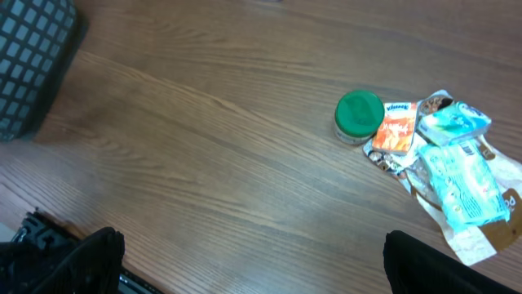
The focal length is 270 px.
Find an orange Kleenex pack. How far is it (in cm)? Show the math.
Position in the image: (394, 137)
Edge pixels: (390, 152), (401, 103)
Size in pixels = √((401 - 390)² + (152 - 103)²) = 50 px
Real size ≈ 7.5 cm
Depth = focal length · real size / size in pixels = 270 · 7.5 / 50 = 40.5 cm
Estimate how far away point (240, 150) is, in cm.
48.6
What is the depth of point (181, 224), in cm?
48.7
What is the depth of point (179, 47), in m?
0.558
